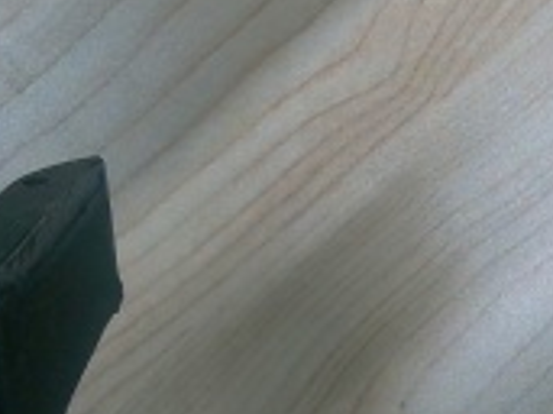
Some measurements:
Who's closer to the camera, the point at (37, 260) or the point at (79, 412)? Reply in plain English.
The point at (37, 260) is the nearer one.
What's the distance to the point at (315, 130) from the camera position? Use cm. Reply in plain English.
It's roughly 13.8 cm from the lens.
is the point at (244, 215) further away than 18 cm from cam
no
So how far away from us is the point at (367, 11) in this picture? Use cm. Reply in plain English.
Roughly 14.0 cm.
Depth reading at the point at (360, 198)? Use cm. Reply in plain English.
Estimated at 13.8 cm.
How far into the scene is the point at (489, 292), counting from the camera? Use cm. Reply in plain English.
Roughly 13.8 cm.
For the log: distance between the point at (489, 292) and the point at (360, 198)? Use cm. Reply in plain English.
Looks like 3.2 cm.
